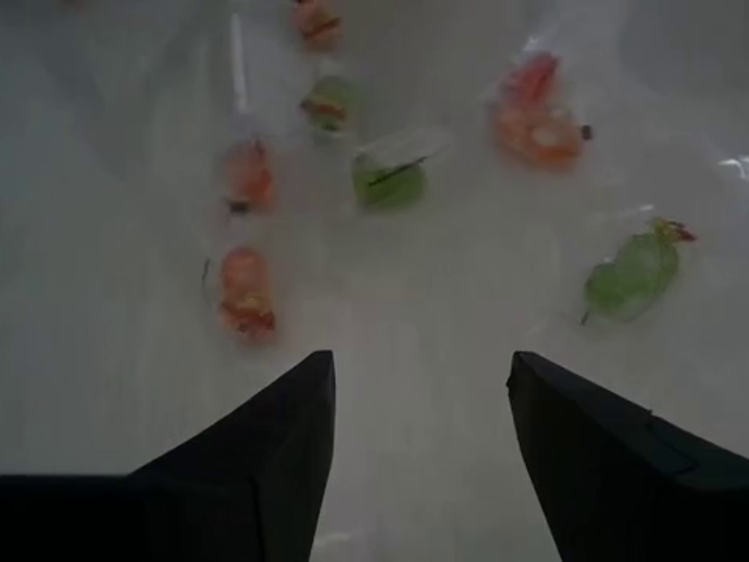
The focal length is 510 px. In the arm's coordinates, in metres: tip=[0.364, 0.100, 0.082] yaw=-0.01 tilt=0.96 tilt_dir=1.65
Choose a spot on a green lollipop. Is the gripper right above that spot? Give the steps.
Green lollipop: at (631, 280)
Going straight down, the gripper lands at: (437, 476)
Error right in the picture ≈ 0.087 m
Error up in the picture ≈ 0.078 m
Picture right, in the arm's axes = (cos(yaw), sin(yaw)) = (cos(-0.01), sin(-0.01)) = (1.000, -0.010)
Picture up, in the arm's axes = (-sin(yaw), cos(yaw)) = (0.010, 1.000)
Move = error right × picture right + error up × picture up = 0.087 × (1.000, -0.010) + 0.078 × (0.010, 1.000) = (0.088, 0.077) m
New position = tip + move = (0.364, 0.100) + (0.088, 0.077) = (0.452, 0.177) m
Distance to move = √(0.088² + 0.077²) = 0.117 m
Lined up (within 0.02 m)? 0.117 ≥ 0.02, so no
